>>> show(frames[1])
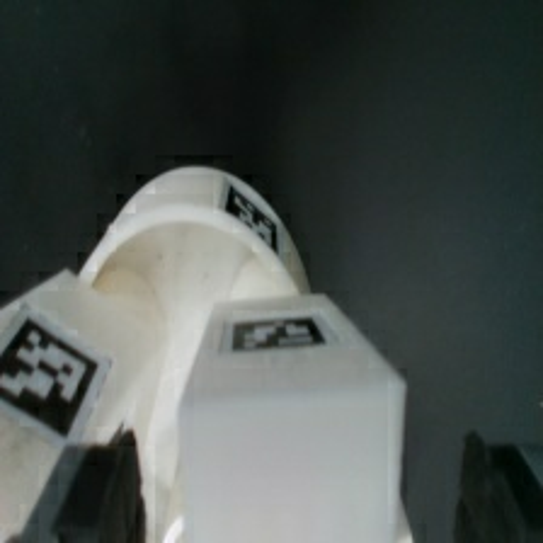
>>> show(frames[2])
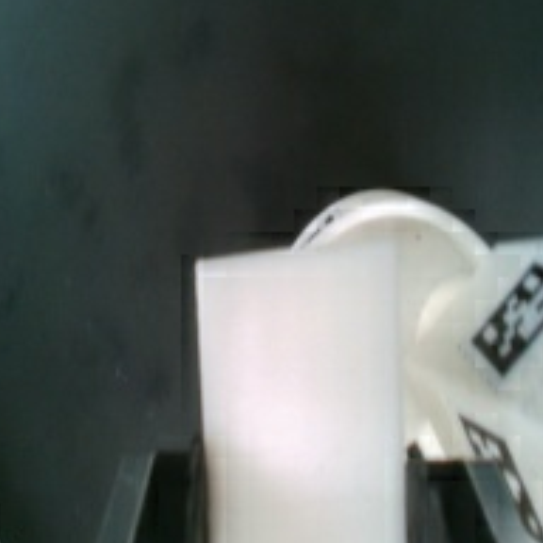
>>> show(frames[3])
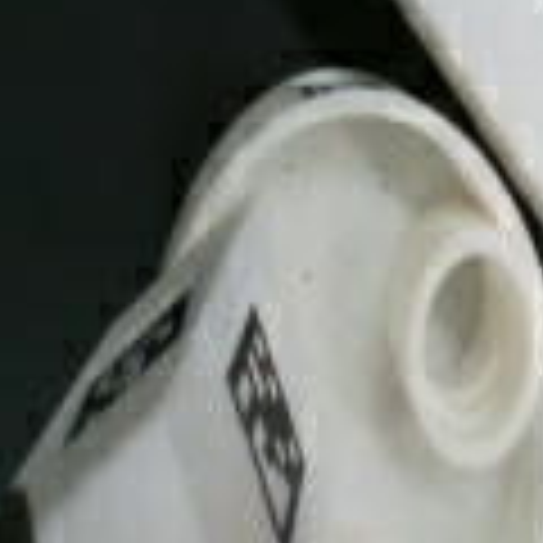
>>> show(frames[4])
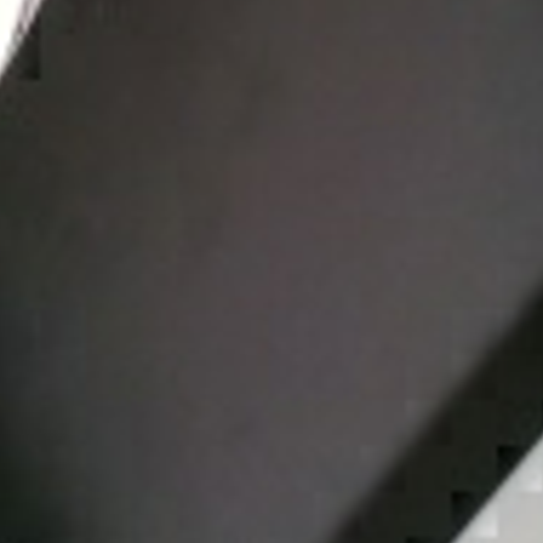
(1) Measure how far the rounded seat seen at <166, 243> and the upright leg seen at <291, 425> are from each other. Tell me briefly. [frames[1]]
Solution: About 97 mm apart.
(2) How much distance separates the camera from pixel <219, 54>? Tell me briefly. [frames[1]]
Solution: Approximately 144 mm.
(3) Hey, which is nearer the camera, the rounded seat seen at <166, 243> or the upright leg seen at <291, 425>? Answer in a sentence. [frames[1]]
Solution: I'd say the upright leg.
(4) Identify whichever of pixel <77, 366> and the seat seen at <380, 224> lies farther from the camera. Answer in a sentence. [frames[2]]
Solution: It would be pixel <77, 366>.
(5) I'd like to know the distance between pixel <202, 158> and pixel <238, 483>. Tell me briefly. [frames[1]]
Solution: 101 mm
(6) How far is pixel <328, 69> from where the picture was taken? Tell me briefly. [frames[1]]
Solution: Around 147 mm.
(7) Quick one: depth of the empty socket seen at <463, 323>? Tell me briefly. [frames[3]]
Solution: About 192 mm from the camera.
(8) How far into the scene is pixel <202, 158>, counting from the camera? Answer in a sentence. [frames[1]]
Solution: The camera is 151 mm from pixel <202, 158>.
